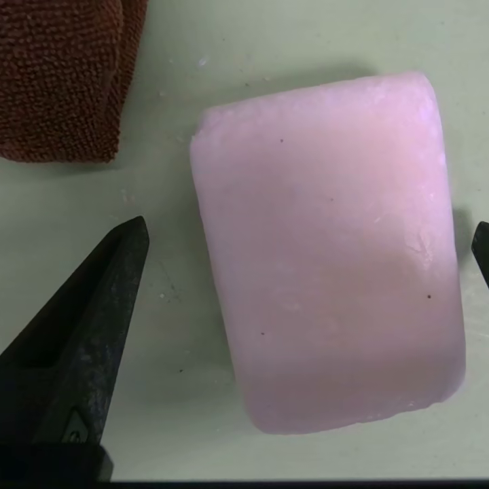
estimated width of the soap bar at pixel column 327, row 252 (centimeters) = 6
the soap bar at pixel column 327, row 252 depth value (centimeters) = 10
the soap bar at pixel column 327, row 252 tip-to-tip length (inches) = 3
